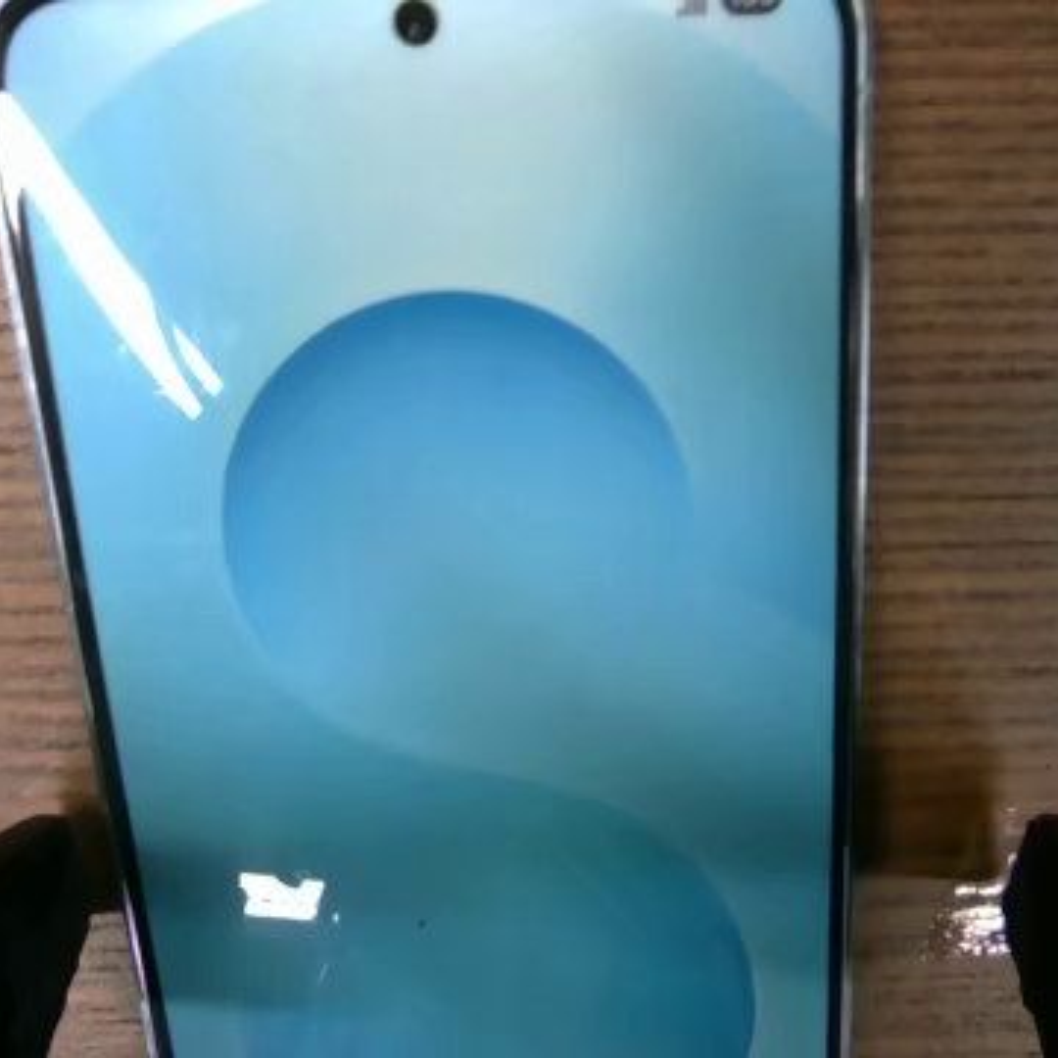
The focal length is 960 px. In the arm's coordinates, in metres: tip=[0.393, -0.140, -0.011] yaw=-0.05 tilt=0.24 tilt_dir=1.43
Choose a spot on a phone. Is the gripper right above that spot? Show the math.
Phone: pixel (439, 268)
Where the gripper would land: (545, 864)
Gap right in the picture ≈ -0.010 m
Gap up in the picture ≈ 0.058 m
Picture right, in the arm's axes = (cos(yaw), sin(yaw)) = (cos(-0.05), sin(-0.05)) = (0.999, -0.050)
Picture up, in the arm's axes = (-sin(yaw), cos(yaw)) = (0.050, 0.999)
Move = gap right × picture right + gap up × picture up = -0.010 × (0.999, -0.050) + 0.058 × (0.050, 0.999) = (-0.007, 0.058) m
Target = tip + move = (0.393, -0.140) + (-0.007, 0.058) = (0.386, -0.082) m
Distance to move = √((-0.007)² + 0.058²) = 0.058 m
Lined up (within 0.02 m)? 0.058 ≥ 0.02, so no
